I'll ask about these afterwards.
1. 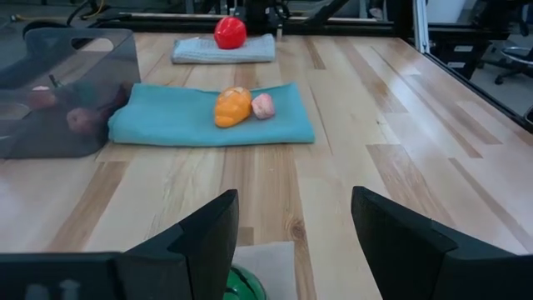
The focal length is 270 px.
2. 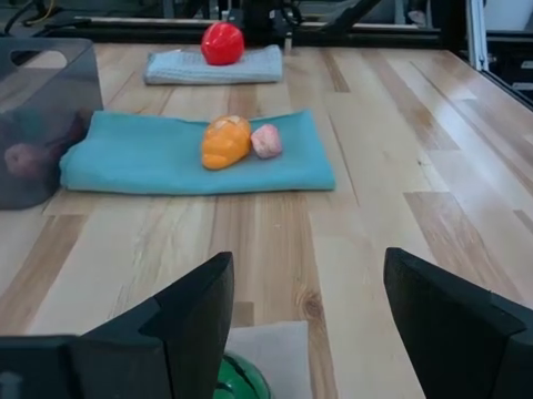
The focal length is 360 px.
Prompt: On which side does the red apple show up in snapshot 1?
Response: left

